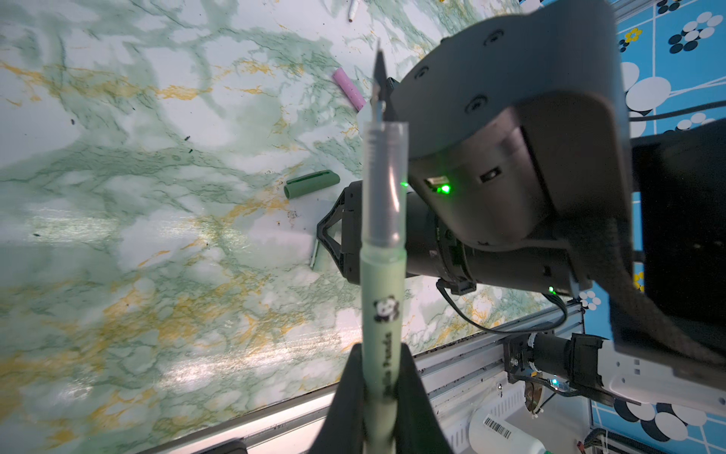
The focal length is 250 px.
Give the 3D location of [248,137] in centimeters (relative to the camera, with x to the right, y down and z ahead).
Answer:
(-11.9, -6.2, 23.1)

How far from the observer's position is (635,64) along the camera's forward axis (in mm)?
660

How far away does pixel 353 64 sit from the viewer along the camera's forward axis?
31.0 cm

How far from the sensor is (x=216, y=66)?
0.221 metres

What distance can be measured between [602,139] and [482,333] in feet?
1.407

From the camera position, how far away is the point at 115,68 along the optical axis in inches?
7.15

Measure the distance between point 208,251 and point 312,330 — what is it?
116 millimetres

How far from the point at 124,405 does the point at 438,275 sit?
0.222 meters

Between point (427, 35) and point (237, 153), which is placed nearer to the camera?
point (237, 153)

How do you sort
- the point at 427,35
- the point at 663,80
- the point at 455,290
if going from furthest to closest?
the point at 663,80 → the point at 427,35 → the point at 455,290

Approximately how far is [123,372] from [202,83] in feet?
0.677

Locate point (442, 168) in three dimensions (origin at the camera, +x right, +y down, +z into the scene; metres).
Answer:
(0.020, -0.012, 0.079)

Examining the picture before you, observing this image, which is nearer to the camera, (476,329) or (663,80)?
(476,329)

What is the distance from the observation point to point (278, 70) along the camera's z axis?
0.830 ft

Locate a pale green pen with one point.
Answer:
(381,275)

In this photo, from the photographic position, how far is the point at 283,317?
9.19 inches

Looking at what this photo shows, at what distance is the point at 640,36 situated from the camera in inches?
25.87

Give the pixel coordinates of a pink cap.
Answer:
[349, 88]

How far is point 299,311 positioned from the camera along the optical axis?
24.3 centimetres
